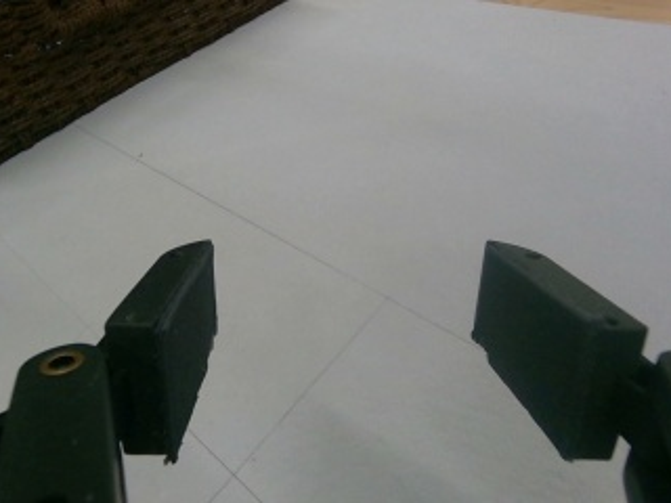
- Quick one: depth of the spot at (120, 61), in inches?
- 13.5 in
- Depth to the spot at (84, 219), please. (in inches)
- 10.1 in
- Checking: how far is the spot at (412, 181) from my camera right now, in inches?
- 9.8 in
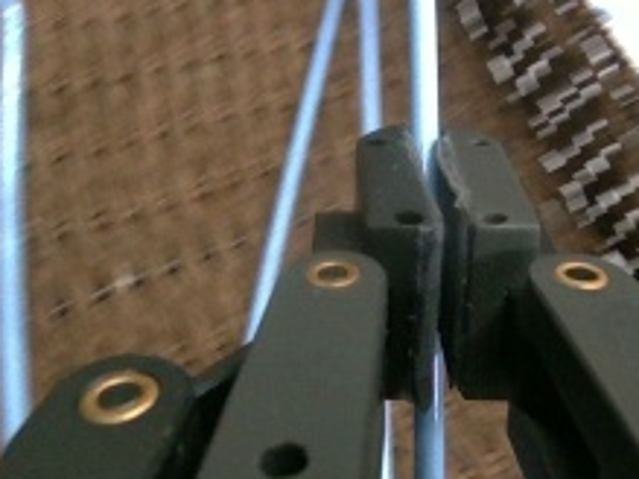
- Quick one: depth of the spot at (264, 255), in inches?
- 8.4 in
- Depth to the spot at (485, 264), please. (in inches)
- 3.3 in
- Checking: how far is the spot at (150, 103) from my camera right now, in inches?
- 8.9 in
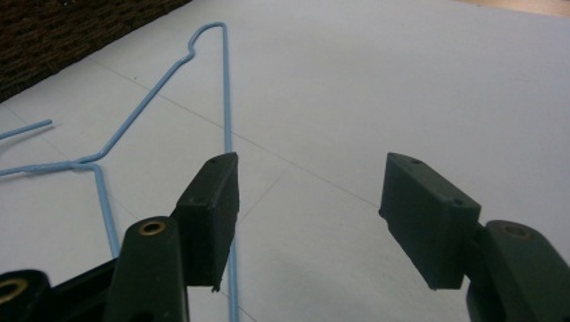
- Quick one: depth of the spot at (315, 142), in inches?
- 8.6 in
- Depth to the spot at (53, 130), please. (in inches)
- 9.9 in
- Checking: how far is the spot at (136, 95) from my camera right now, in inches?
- 10.8 in
